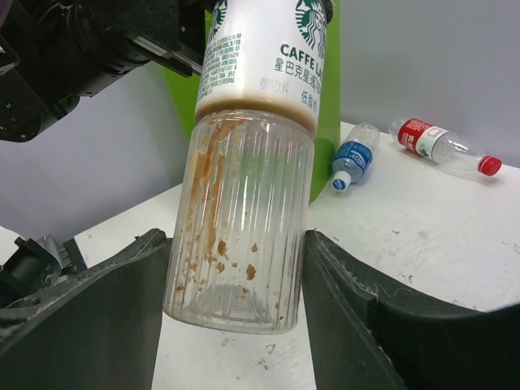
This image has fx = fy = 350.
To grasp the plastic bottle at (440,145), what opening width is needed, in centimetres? 6.2 centimetres
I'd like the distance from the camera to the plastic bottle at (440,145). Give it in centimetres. 65.4 centimetres
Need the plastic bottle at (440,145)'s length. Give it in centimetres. 21.3 centimetres
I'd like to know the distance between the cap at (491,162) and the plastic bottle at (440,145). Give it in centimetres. 9.1 centimetres
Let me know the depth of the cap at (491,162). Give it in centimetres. 58.6 centimetres
